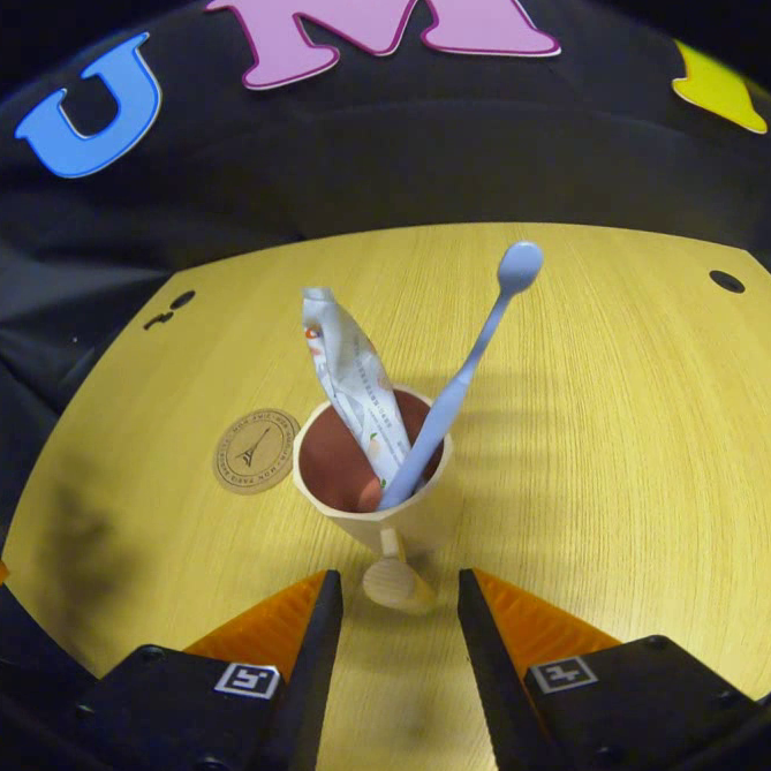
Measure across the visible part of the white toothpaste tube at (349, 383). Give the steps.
Real size ≈ 2.8 cm
Edges: (327, 395), (383, 367)
Apparent size = √((383 − 327)² + (395 − 367)²) = 63 px
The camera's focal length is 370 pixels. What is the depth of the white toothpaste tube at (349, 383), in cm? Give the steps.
Depth = focal length × real size ÷ apparent size = 370 × 2.8 ÷ 63 = 16.4 cm
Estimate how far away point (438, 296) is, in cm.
37.2
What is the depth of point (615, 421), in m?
0.234
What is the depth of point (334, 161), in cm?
38.1
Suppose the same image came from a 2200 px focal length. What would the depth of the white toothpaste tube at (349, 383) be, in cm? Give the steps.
Depth = focal length × real size ÷ apparent size = 2200 × 2.8 ÷ 63 = 97.8 cm
